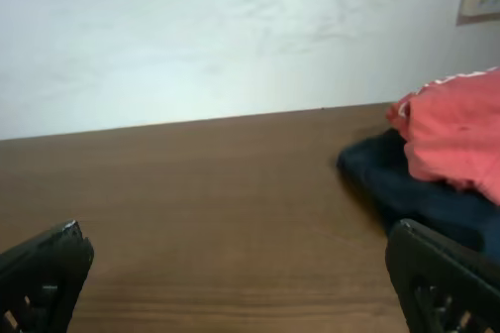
**So how far away from us is the garment at x=475, y=123 in this picture?
(A) 29.4 cm
(B) 15.8 cm**
(A)

**Does the end effector have to travel left to line up with the garment at x=475, y=123?
(A) Yes
(B) No**
(B)

